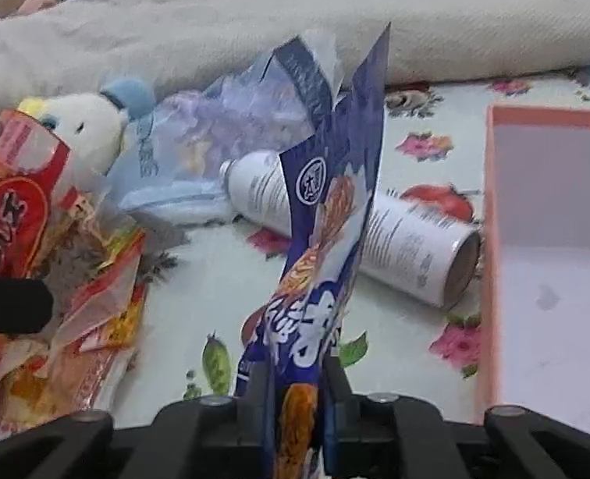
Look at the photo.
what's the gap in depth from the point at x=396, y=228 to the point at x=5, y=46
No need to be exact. 35 cm.
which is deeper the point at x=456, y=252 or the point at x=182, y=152 The point at x=182, y=152.
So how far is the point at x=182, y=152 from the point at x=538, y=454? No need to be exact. 47 cm.
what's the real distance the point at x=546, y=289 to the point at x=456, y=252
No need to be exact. 9 cm.
